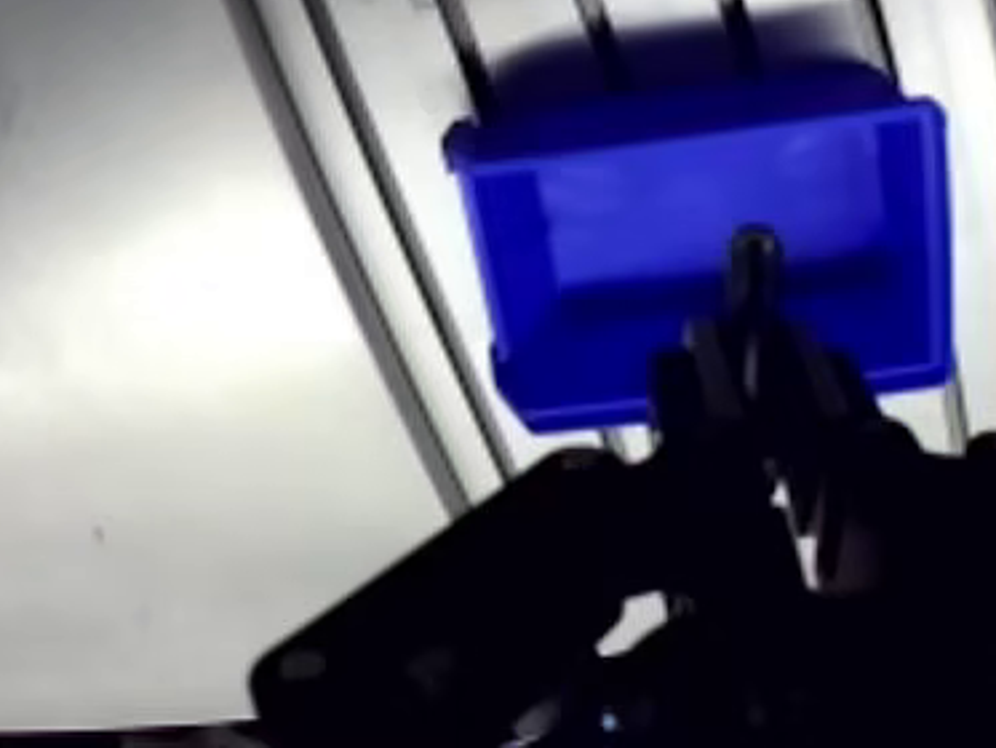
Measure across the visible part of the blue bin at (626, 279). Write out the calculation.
True size ≈ 16.8 cm
Edges: (485, 278), (949, 216)
Size in pixels = sqrt((949 - 485)^2 + (278 - 216)^2) = 468 px
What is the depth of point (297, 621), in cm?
48.6
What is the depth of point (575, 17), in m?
0.376
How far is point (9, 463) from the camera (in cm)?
46.5
